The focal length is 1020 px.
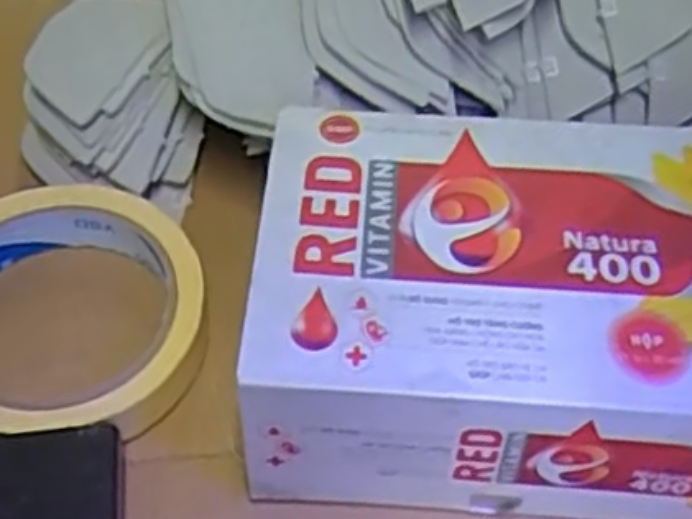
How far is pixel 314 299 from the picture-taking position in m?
0.286

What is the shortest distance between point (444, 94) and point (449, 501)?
5.31 inches

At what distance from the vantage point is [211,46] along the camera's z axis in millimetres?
371

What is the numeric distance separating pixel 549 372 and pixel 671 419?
0.109 feet

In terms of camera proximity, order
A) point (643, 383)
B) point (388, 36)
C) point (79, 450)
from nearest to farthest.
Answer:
point (643, 383) → point (79, 450) → point (388, 36)

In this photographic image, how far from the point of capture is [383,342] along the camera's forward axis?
0.916ft

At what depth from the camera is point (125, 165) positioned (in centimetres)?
37.7

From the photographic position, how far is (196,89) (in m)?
0.360

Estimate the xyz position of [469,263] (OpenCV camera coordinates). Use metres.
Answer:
(0.036, 0.001, 0.297)

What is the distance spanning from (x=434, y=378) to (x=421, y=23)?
0.432 ft

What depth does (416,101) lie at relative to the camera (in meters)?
0.343

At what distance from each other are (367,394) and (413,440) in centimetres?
2.5

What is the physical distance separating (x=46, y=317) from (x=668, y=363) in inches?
8.17

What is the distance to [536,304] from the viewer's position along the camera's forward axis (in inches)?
11.27

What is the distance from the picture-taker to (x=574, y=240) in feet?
0.984

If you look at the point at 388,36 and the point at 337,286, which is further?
the point at 388,36

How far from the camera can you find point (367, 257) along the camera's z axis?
0.976ft

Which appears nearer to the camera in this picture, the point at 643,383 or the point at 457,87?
the point at 643,383

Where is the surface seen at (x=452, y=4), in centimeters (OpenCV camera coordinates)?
(3.5, -8.3, 33.3)

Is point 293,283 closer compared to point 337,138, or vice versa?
point 293,283

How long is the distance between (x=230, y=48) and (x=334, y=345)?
13.9cm

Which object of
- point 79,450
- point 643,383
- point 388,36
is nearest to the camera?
point 643,383

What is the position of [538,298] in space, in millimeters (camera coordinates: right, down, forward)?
(54, 11, 288)
